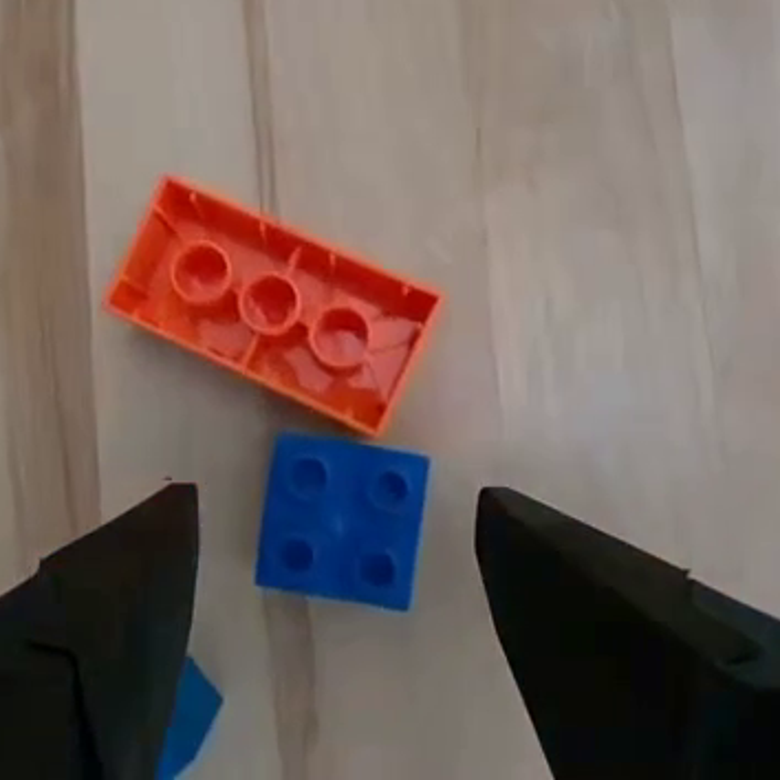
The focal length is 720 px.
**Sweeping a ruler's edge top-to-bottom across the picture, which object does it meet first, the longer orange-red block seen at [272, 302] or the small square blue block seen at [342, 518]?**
The longer orange-red block.

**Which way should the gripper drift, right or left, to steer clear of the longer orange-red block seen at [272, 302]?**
Right.

